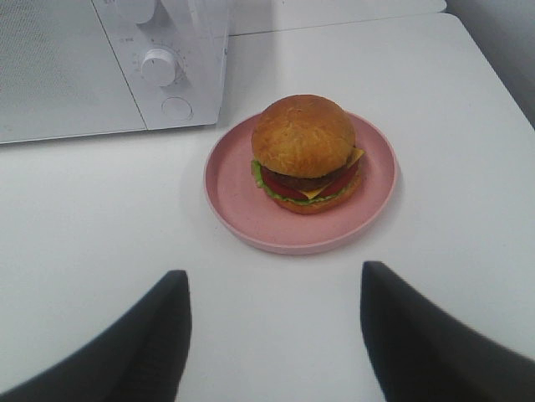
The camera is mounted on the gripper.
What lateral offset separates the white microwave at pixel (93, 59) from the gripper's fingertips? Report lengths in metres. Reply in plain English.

Close to 0.182 m left.

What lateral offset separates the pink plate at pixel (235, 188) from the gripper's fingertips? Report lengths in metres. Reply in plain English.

Close to 0.030 m left.

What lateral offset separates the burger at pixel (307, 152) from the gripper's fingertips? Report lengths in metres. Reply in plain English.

Close to 0.041 m right.

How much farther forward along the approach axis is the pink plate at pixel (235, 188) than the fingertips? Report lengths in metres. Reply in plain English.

Close to 0.339 m.

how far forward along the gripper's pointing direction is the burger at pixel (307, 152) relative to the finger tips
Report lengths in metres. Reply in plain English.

About 0.260 m.

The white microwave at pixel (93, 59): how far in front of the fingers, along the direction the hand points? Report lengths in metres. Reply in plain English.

Roughly 0.381 m.

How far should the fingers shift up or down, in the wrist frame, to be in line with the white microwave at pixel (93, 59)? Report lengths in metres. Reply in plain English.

The white microwave at pixel (93, 59) is 0.037 m up.

